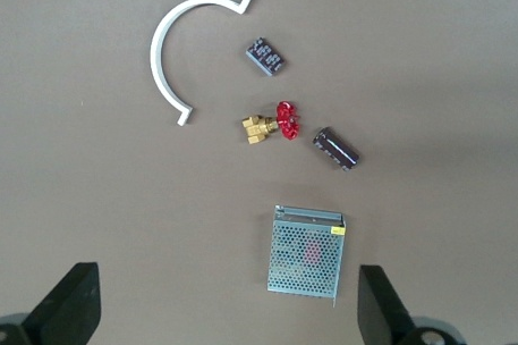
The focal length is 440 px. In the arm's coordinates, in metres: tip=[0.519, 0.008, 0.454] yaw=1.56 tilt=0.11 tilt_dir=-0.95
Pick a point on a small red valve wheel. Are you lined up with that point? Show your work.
Small red valve wheel: pixel (287, 118)
Spot straight below the gripper: (277, 120)
Error right in the picture ≈ 0.013 m
Error up in the picture ≈ 0.003 m
Picture right, in the arm's axes = (cos(yaw), sin(yaw)) = (cos(1.56), sin(1.56)) = (0.011, 1.000)
Picture up, in the arm's axes = (-sin(yaw), cos(yaw)) = (-1.000, 0.011)
Move = error right * picture right + error up * picture up = 0.013 * (0.011, 1.000) + 0.003 * (-1.000, 0.011) = (-0.003, 0.013) m
Goal = tip + move = (0.519, 0.008) + (-0.003, 0.013) = (0.516, 0.021) m
Length of the move = sqrt((-0.003)^2 + 0.013^2) = 0.013 m
Lined up (within 0.02 m)? 0.013 < 0.02, so yes
